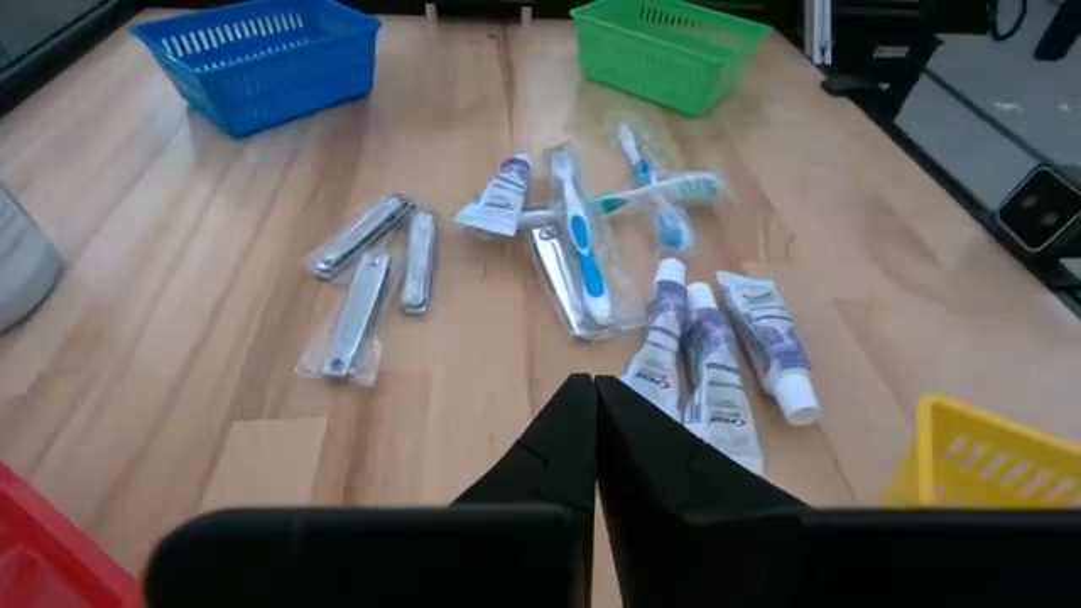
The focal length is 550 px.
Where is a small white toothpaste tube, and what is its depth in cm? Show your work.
Pixel: (764, 323)
Endpoints: (749, 354), (796, 335)
Span in pixels = sqrt((796 - 749)**2 + (354 - 335)**2) = 51 px
Actual span ~ 2.4 cm
Depth = focal length * actual span / span in pixels = 550 * 2.4 / 51 = 25.9 cm
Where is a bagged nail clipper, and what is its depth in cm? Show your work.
Pixel: (380, 218)
Endpoints: (318, 276), (409, 197)
Span in pixels = sqrt((409 - 318)**2 + (276 - 197)**2) = 121 px
Actual span ~ 7.6 cm
Depth = focal length * actual span / span in pixels = 550 * 7.6 / 121 = 34.5 cm
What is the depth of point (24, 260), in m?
0.28
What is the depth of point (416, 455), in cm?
23.8
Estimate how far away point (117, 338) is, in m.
0.27
